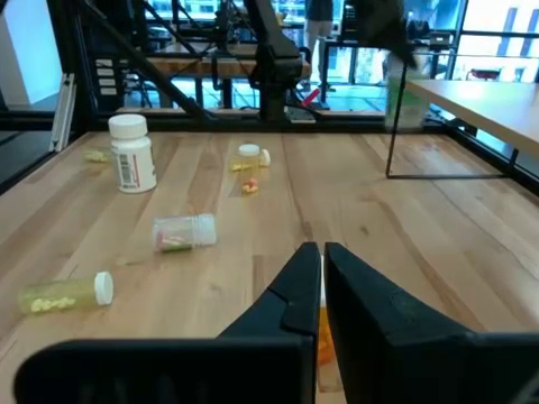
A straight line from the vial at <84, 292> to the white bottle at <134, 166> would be 21.4 cm long.
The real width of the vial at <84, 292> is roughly 2.3 cm.
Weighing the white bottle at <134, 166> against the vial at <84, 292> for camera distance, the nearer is the vial.
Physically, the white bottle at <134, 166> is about 10.1 cm in length.
